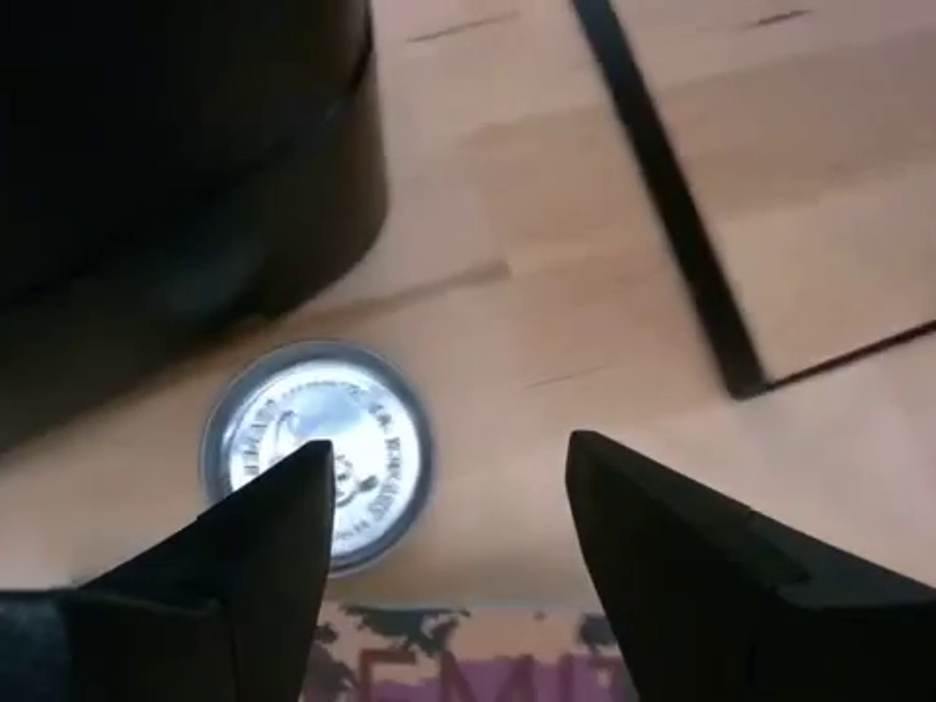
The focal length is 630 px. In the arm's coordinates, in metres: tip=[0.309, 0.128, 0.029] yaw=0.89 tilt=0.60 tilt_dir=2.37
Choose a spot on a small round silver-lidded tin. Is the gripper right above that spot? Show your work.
Small round silver-lidded tin: pixel (373, 449)
Spot straight below the gripper: (426, 479)
Gap right in the picture ≈ -0.012 m
Gap up in the picture ≈ 0.007 m
Picture right, in the arm's axes = (cos(yaw), sin(yaw)) = (cos(0.89), sin(0.89)) = (0.629, 0.777)
Picture up, in the arm's axes = (-sin(yaw), cos(yaw)) = (-0.777, 0.629)
Move = gap right · picture right + gap up · picture up = -0.012 · (0.629, 0.777) + 0.007 · (-0.777, 0.629) = (-0.013, -0.005) m
Target = tip + move = (0.309, 0.128) + (-0.013, -0.005) = (0.296, 0.123) m
Distance to move = √((-0.013)² + (-0.005)²) = 0.014 m
Lined up (within 0.02 m)? 0.014 < 0.02, so yes
